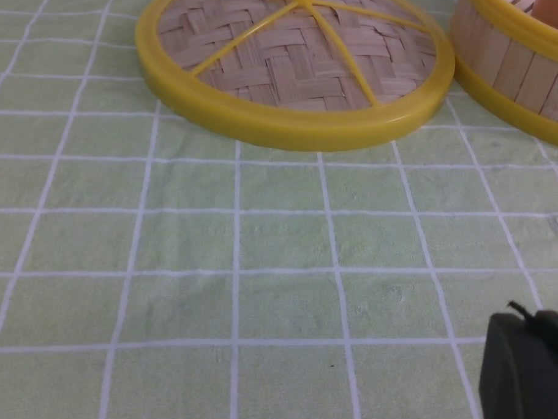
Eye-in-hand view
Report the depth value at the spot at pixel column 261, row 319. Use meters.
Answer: Its depth is about 0.232 m.
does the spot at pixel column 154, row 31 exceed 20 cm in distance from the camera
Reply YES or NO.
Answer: YES
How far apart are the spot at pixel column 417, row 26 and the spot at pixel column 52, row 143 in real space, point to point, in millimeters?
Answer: About 239 mm apart.
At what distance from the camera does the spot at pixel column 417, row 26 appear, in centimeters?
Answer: 36.7 cm from the camera.
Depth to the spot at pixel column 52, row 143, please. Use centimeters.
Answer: It's 30.1 cm away.
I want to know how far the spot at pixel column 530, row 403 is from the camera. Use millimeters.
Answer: Depth: 83 mm.
